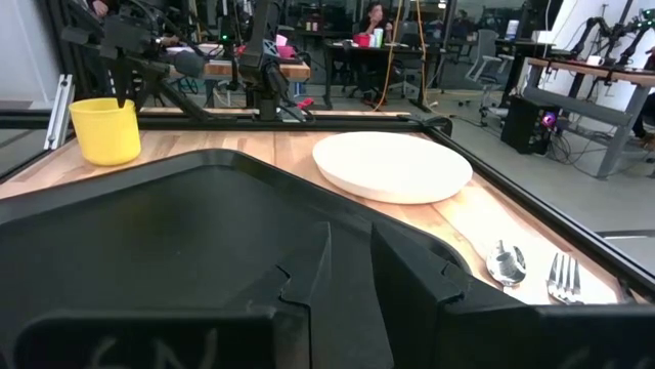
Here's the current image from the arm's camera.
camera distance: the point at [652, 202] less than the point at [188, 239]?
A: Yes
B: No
B
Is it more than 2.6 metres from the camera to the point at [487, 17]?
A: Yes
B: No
A
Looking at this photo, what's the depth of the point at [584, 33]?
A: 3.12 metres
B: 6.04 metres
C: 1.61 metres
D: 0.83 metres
A
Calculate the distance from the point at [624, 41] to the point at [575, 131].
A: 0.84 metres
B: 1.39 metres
A
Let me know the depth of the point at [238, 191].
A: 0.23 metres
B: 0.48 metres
B
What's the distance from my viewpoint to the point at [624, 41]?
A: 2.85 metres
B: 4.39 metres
A
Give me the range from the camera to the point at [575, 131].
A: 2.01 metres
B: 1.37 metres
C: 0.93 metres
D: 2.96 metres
D
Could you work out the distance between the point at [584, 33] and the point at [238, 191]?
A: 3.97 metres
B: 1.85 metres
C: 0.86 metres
A
